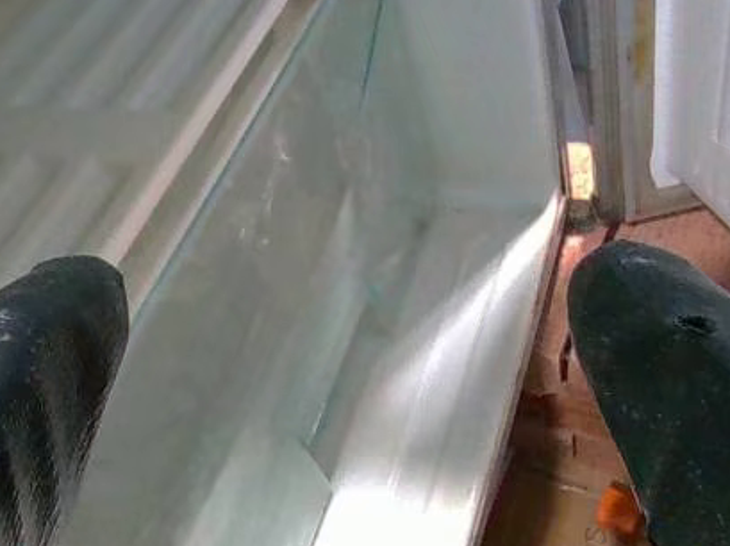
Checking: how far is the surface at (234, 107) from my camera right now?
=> around 11.4 inches
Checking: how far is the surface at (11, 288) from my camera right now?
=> around 3.2 inches
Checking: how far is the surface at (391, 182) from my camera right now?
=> around 18.0 inches
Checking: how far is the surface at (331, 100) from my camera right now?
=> around 14.2 inches
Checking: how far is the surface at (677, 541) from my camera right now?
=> around 3.3 inches
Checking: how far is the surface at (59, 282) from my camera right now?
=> around 3.3 inches
